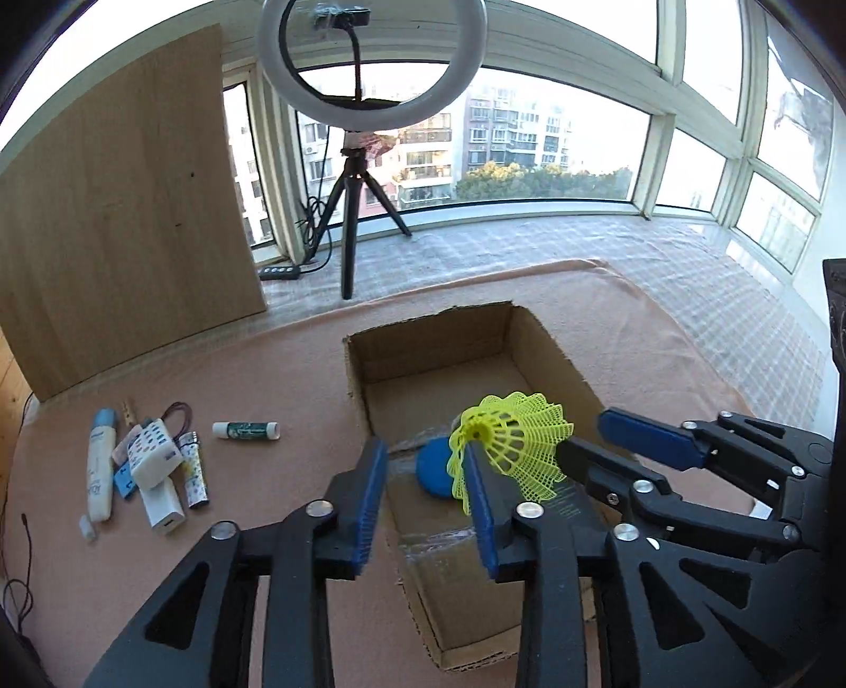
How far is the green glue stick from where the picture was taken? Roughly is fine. roughly 259 mm
